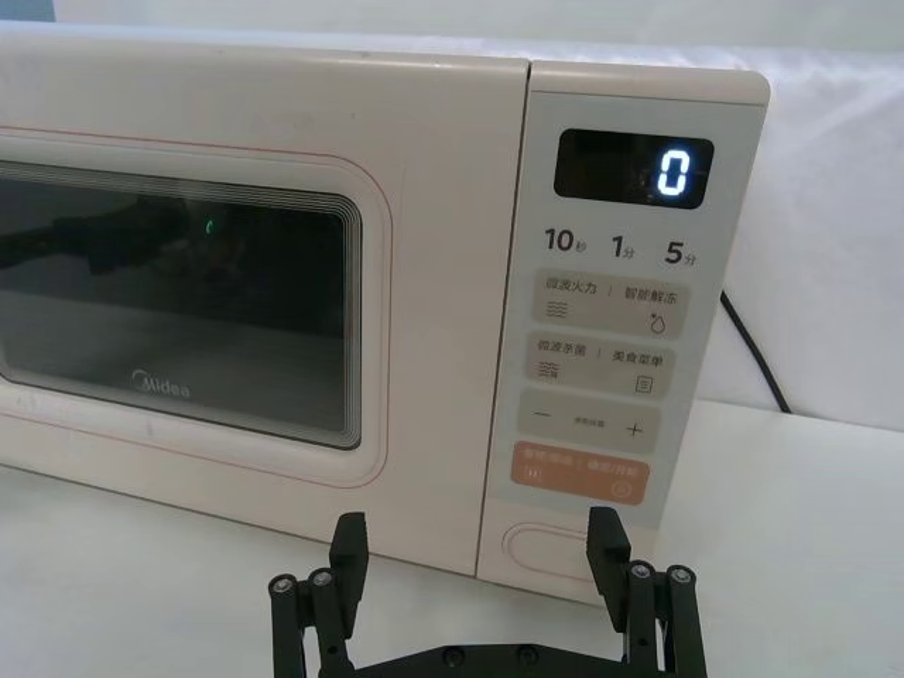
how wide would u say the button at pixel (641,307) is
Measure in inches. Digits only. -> 0.8
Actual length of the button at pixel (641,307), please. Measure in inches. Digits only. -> 2.3
